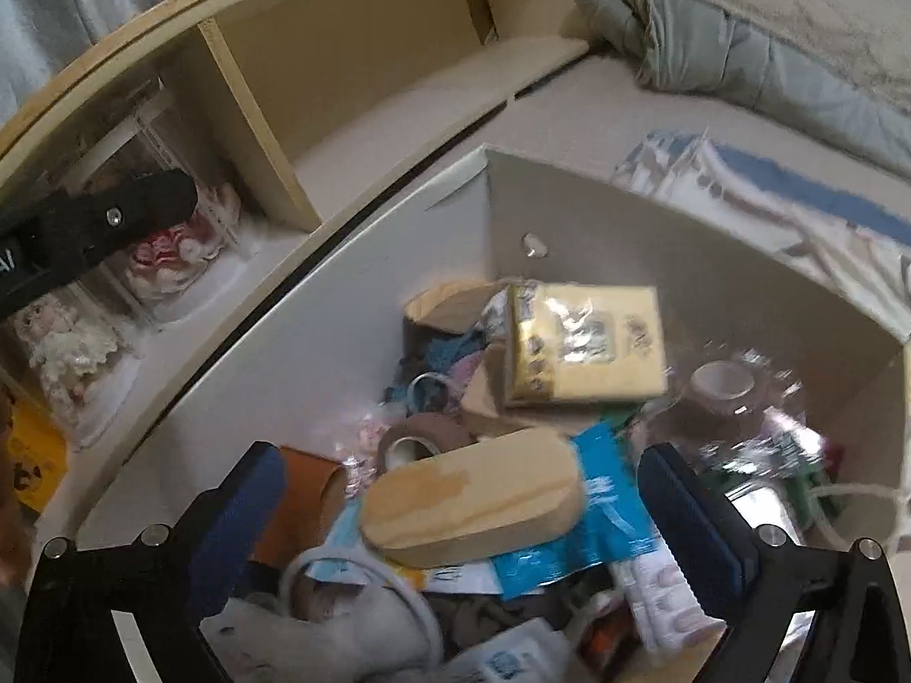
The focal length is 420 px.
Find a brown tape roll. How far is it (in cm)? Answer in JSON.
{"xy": [425, 435], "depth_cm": 18.3}
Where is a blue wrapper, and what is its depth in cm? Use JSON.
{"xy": [612, 530], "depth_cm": 13.6}
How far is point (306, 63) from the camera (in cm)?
52.6
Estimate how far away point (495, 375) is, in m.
0.211
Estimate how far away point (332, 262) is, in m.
0.183
